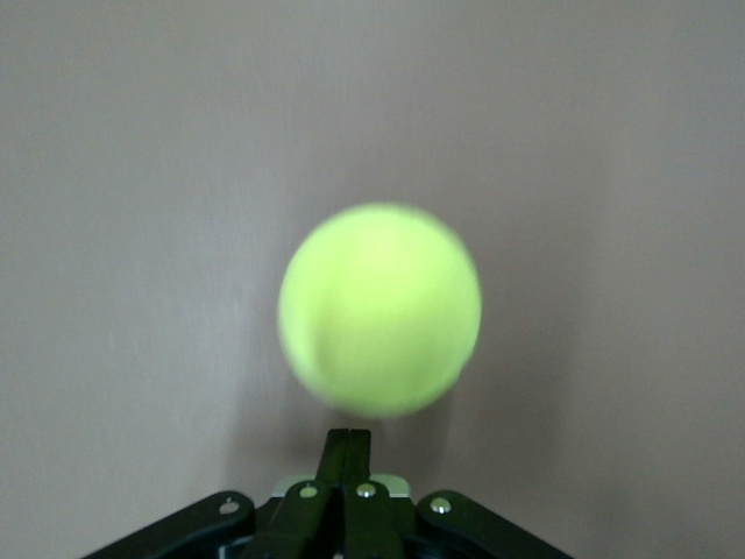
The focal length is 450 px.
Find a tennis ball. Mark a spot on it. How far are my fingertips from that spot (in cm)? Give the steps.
Where the fingertips would meet: pixel (347, 455), depth ~ 16.4 cm
Tennis ball: pixel (378, 309), depth ~ 15.6 cm
Ahead = object depth - fingertip depth = 15.6 - 16.4 = -0.8 cm
Right of the fingertips ~ 1.1 cm
Down from the fingertips ~ -5.4 cm
Straight-line distance = sqrt(ahead**2 + right**2 + down**2) = sqrt((-0.8)**2 + 1.1**2 + (-5.4)**2) = 5.6 cm
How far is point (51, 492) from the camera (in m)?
0.16
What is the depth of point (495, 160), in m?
0.18
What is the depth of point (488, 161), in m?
0.18
